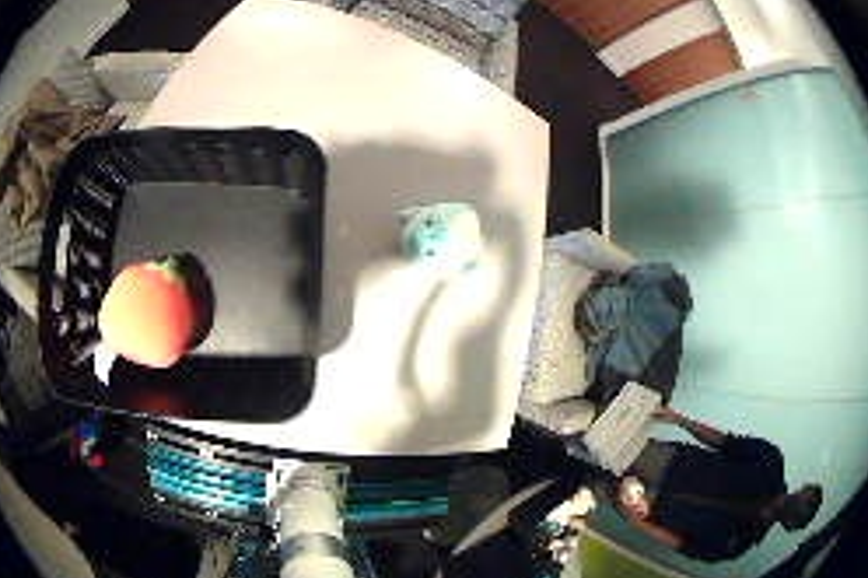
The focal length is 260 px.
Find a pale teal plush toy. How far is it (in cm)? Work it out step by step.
Position in the image: (439, 239)
Endpoints: (404, 238), (481, 238)
Span in the image = 481 - 404 = 77 px
Actual span ≈ 11.1 cm
Distance = focal length · actual span / span in the image = 260 · 11.1 / 77 = 37.5 cm
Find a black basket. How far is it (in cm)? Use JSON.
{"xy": [239, 190], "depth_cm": 30.9}
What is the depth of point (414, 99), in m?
0.43
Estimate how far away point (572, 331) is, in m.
1.06
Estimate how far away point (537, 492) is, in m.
0.91
